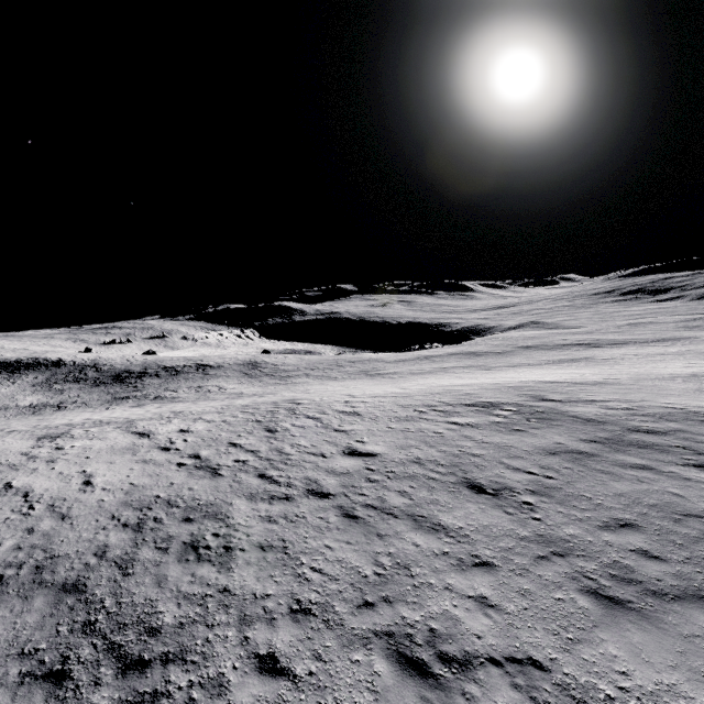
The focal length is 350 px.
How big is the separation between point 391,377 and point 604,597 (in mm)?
35013

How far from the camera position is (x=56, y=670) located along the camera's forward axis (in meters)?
6.09

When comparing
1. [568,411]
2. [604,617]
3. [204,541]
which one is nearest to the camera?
[604,617]

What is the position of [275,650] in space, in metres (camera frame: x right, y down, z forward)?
(-1.35, 5.28, 6.22)

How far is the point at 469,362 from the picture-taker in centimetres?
5053

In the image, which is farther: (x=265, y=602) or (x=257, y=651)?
(x=265, y=602)

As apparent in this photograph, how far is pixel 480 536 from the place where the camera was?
347 inches

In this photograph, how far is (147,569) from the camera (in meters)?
8.28

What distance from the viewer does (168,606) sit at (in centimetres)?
724

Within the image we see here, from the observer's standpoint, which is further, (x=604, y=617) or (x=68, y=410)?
(x=68, y=410)

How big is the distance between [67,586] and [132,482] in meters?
4.78

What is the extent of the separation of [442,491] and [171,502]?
8455 mm

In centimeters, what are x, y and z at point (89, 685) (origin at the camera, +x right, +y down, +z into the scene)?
(-433, 551, 581)

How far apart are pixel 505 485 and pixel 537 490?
34.8 inches

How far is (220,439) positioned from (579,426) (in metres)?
16.0

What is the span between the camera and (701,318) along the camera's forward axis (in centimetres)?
7306

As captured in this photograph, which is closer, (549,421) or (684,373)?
(549,421)

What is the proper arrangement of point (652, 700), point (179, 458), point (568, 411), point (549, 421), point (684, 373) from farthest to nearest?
1. point (684, 373)
2. point (568, 411)
3. point (549, 421)
4. point (179, 458)
5. point (652, 700)

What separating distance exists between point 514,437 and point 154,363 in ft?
236

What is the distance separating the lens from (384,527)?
9.36 meters

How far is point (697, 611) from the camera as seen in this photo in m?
6.47

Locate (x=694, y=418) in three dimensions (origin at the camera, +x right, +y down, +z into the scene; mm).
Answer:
(14853, 2885, 15258)

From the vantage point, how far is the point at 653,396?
19000mm
